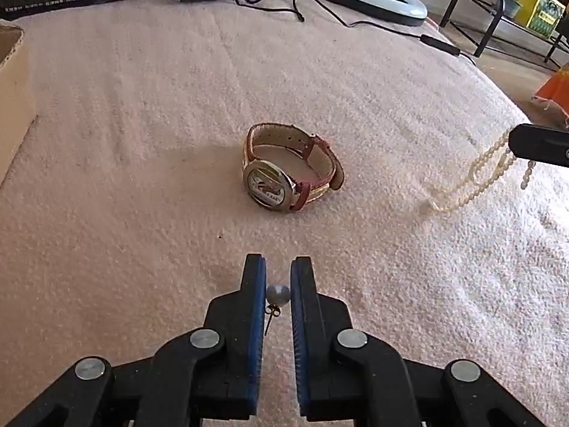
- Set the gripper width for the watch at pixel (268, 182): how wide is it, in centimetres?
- Around 6 cm, I'd say.
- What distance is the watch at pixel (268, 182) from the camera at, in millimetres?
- Somewhere near 204 mm.
